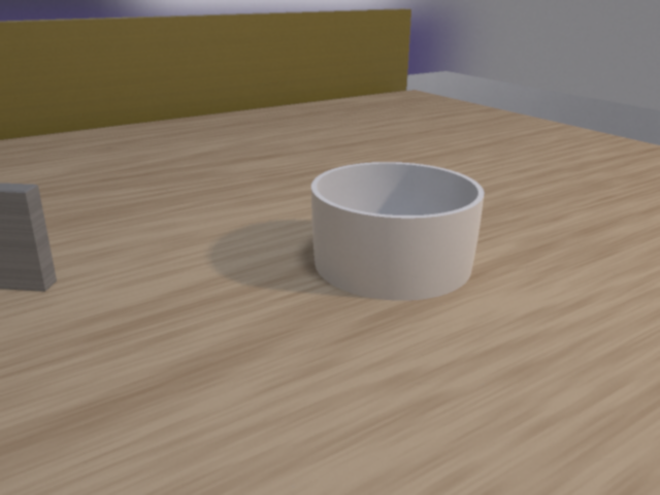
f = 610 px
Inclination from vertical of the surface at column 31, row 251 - 1 degree
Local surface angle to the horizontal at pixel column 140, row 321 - 0 degrees
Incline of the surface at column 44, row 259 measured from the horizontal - 89 degrees
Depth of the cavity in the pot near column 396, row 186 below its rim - 5 cm
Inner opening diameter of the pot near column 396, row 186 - 10 cm
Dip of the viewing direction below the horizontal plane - 24 degrees
